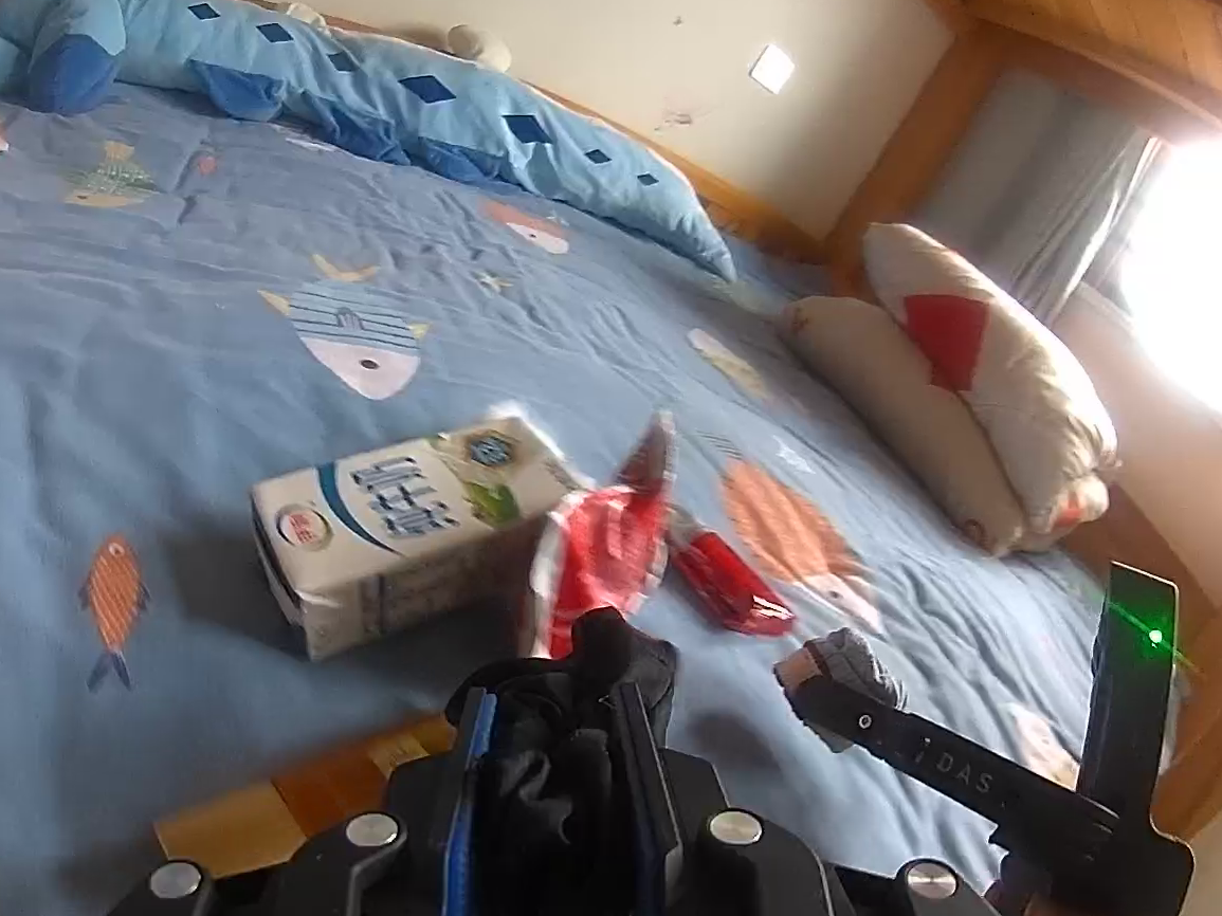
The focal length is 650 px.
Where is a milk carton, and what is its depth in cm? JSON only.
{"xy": [402, 539], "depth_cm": 20.3}
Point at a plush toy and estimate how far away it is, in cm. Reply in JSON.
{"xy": [212, 42], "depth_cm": 59.9}
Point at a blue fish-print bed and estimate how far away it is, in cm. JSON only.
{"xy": [21, 349], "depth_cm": 23.0}
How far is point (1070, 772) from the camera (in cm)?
42.4
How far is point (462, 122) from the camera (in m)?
0.818
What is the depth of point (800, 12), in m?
0.977
